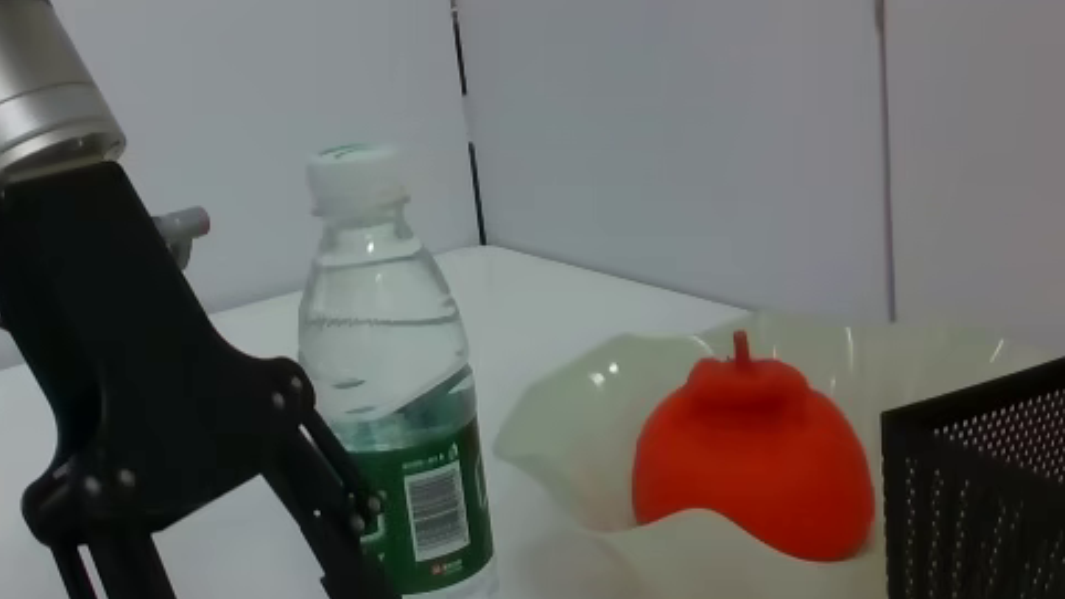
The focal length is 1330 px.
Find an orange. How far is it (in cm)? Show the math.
Position in the image: (752, 458)
Opposite edges: (648, 419), (866, 466)
Size in pixels = √((866 − 648)² + (466 − 419)²) = 223 px
Physical size ≈ 7.9 cm
Distance = focal length × physical size ÷ size in pixels = 1330 × 7.9 ÷ 223 = 47.1 cm
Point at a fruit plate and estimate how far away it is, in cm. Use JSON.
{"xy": [577, 425], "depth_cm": 55.0}
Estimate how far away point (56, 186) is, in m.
0.328
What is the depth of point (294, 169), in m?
0.971
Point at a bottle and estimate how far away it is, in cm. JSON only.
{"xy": [389, 425], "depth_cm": 43.9}
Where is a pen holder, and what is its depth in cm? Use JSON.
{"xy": [977, 589], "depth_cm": 32.2}
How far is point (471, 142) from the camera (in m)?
1.026
